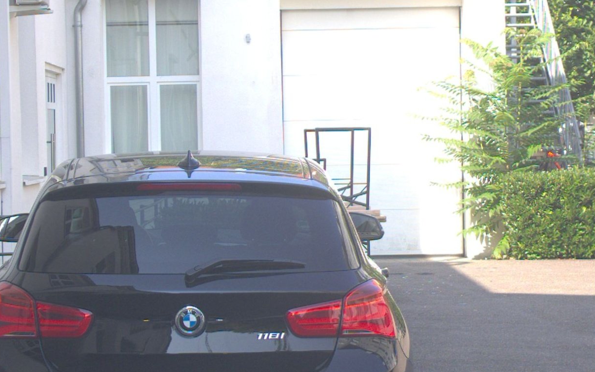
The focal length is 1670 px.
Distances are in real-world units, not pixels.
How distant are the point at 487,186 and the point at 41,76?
640 centimetres

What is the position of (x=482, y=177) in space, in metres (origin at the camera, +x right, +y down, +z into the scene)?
(2.48, -0.12, 22.57)

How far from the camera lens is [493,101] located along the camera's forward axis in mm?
21974

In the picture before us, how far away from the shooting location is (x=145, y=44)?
74.2ft

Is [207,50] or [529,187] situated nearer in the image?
[529,187]

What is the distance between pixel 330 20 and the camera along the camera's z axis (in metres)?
22.7

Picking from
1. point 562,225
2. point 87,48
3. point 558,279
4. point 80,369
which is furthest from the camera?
point 87,48

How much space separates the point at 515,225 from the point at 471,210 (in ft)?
2.92

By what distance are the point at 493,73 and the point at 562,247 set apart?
9.63 feet

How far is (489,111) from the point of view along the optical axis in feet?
72.1

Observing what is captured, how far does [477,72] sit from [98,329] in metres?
16.8

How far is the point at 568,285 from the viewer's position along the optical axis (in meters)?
16.9

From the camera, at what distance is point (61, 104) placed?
19525mm

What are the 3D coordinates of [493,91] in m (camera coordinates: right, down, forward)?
(2.56, -1.23, 21.92)

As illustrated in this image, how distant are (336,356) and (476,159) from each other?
16.5 metres

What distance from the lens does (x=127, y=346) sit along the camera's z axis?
5.94m

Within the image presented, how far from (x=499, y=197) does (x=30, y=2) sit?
23.8 ft

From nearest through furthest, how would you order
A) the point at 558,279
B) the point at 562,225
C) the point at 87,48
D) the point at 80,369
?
the point at 80,369 → the point at 558,279 → the point at 562,225 → the point at 87,48

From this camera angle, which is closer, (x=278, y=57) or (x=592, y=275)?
(x=592, y=275)

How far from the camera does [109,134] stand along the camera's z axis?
72.0 feet

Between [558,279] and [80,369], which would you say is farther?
[558,279]

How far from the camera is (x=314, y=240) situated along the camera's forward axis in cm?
606

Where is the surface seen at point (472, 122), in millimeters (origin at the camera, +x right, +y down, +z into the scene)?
(2308, -830, 22145)
